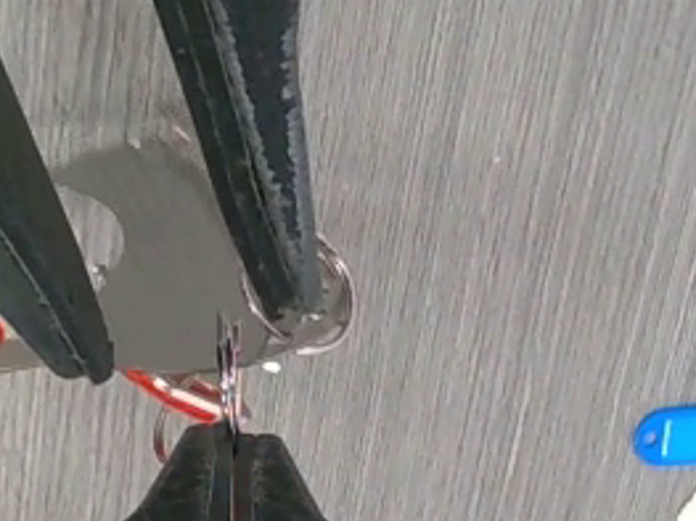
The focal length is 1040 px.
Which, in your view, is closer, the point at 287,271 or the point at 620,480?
the point at 287,271

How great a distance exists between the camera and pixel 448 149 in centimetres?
32.6

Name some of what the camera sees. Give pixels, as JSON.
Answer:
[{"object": "keyring", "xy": [318, 305]}]

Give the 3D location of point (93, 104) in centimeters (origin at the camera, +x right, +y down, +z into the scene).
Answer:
(-7.2, -4.4, 29.1)

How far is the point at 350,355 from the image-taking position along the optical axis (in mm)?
336

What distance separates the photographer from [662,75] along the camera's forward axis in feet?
1.117

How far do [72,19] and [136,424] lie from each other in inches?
4.88

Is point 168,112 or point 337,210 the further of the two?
point 337,210

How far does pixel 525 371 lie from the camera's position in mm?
356

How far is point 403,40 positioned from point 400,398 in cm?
11.5

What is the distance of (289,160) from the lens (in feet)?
0.352

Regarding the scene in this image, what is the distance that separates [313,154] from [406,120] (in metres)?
0.030

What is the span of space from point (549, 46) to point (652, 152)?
0.170 ft

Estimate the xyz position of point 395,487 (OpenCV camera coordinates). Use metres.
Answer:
(0.016, 0.078, 0.354)

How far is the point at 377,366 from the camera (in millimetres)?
339

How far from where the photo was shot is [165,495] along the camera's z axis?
10.9cm

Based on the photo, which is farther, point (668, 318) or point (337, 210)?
point (668, 318)

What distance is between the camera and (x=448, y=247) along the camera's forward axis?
33.5 cm
